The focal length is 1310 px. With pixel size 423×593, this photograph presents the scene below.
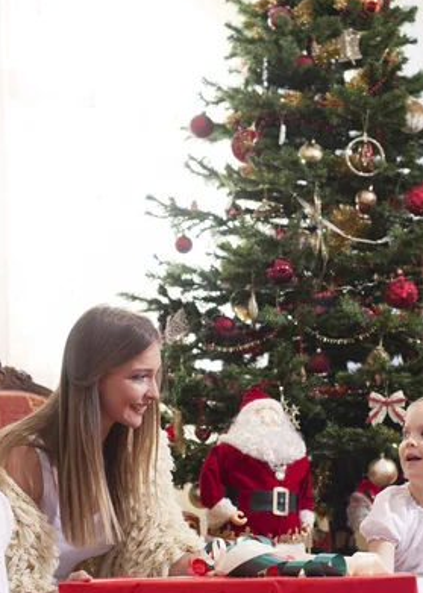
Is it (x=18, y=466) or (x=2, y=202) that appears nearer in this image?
(x=18, y=466)

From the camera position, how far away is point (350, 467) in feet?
16.4

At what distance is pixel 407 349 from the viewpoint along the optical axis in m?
4.83

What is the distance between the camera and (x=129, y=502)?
2.93m

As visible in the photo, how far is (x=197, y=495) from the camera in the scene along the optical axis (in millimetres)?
4807

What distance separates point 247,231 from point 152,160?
1466 mm

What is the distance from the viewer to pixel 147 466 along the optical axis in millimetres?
2949

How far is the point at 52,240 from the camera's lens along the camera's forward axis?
5923 millimetres

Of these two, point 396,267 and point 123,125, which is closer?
point 396,267

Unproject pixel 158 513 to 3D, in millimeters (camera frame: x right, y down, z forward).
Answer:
(-120, 491, 2960)

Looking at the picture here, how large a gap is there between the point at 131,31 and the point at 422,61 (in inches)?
55.0

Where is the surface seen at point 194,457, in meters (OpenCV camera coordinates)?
(-0.06, 0.59, 4.80)

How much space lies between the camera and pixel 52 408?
113 inches

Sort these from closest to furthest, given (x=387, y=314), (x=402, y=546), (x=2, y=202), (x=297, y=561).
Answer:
(x=297, y=561) → (x=402, y=546) → (x=387, y=314) → (x=2, y=202)

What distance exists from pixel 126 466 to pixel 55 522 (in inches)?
8.6

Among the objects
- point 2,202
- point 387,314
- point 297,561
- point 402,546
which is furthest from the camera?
point 2,202

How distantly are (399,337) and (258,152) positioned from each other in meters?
0.88

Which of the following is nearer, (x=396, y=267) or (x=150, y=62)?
(x=396, y=267)

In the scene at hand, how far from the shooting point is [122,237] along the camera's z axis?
611 cm

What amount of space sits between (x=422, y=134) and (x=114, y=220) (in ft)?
5.38

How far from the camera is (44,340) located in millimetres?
5837

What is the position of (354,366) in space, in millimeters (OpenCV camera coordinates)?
(548, 268, 5034)

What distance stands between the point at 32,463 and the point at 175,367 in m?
2.07
